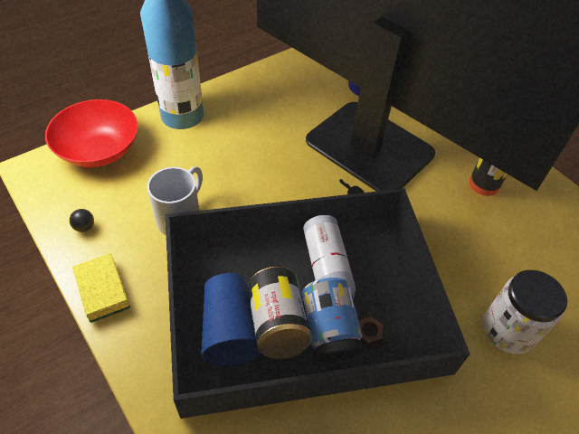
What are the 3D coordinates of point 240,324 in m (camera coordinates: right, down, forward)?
(-0.067, 0.146, 0.735)

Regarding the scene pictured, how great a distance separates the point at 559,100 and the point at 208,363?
61.0 cm

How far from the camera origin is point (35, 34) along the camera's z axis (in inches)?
96.58

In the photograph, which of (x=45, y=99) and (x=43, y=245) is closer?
(x=43, y=245)

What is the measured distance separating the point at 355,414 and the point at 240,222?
35.1 cm

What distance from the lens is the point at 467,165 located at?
1057 millimetres

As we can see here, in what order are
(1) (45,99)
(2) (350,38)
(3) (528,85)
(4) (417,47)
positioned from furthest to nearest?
(1) (45,99), (2) (350,38), (4) (417,47), (3) (528,85)

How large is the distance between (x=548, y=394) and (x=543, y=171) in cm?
33.1

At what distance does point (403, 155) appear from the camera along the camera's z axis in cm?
105.2

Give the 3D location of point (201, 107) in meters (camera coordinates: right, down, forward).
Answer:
(-0.177, -0.221, 1.082)

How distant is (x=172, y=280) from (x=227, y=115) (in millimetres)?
450

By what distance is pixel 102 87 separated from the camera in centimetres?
225.3

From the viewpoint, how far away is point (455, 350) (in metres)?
0.767

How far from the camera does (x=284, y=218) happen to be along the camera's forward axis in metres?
0.912

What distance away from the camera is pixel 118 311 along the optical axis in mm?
831

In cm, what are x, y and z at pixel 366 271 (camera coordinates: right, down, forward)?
(12.8, 9.1, 89.4)

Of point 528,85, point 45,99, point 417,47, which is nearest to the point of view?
point 528,85

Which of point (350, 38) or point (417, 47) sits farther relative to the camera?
point (350, 38)

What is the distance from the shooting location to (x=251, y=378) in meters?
0.776

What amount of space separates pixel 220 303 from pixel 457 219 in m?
0.470

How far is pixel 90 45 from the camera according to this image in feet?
7.945

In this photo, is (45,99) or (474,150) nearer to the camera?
(474,150)

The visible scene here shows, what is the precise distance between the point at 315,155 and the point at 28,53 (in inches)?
73.75
